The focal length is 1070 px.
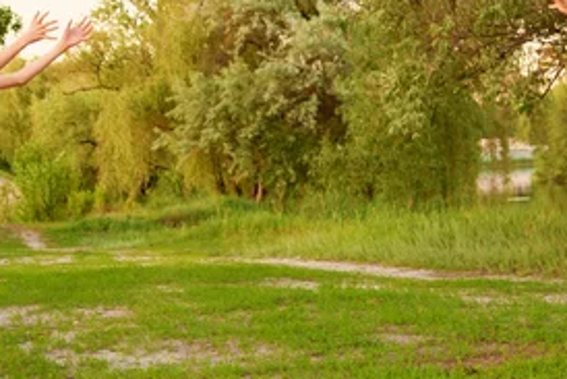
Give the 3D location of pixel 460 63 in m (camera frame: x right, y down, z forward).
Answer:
(2.61, -1.86, 15.63)

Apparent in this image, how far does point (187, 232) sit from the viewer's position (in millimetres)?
25113

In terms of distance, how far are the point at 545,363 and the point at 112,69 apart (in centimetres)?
2559

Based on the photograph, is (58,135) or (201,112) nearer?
(201,112)

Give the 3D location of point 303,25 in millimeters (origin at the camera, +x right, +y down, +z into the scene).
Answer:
(491, -4082, 26442)

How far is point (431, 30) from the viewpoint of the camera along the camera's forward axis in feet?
50.1

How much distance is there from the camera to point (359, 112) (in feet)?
84.2

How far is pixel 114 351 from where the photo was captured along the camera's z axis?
8.73m

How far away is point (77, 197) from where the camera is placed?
3269cm

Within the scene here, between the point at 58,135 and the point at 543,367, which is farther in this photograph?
the point at 58,135

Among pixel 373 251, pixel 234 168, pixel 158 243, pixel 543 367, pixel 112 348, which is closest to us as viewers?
pixel 543 367

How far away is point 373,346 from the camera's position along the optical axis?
27.9 feet

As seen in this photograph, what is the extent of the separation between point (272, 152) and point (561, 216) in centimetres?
1201

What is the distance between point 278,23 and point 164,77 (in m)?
4.10

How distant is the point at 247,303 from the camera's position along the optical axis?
1111 cm

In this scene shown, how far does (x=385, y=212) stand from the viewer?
22.1 m

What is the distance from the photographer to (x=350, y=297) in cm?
1125

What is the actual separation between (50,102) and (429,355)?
1040 inches

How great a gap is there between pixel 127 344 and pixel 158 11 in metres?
22.6

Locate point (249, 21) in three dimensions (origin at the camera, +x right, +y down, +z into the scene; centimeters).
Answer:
(-91, -448, 2831)

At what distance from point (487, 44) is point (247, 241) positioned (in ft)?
29.1

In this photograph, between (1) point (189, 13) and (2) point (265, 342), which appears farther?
(1) point (189, 13)

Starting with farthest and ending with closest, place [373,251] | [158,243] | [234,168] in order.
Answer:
1. [234,168]
2. [158,243]
3. [373,251]
